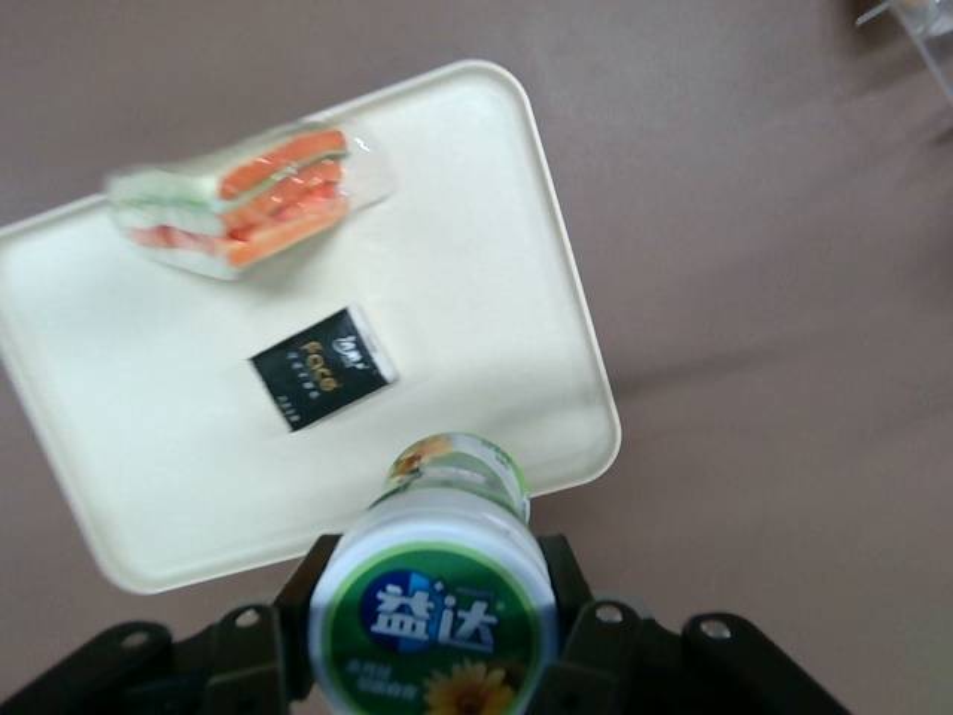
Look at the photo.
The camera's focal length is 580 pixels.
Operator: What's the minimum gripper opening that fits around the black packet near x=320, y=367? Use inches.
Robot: The black packet near x=320, y=367 has a width of 2.7 inches.
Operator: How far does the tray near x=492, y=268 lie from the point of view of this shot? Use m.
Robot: The depth of the tray near x=492, y=268 is 0.358 meters.
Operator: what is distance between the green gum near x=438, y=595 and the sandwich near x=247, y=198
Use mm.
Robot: The vector from the green gum near x=438, y=595 to the sandwich near x=247, y=198 has a length of 225 millimeters.
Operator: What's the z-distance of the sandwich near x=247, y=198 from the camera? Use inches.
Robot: Seen from the camera, the sandwich near x=247, y=198 lies at a depth of 10.7 inches.
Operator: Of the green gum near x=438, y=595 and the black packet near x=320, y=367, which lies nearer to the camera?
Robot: Comparing the green gum near x=438, y=595 and the black packet near x=320, y=367, the smaller distance from the camera belongs to the green gum.
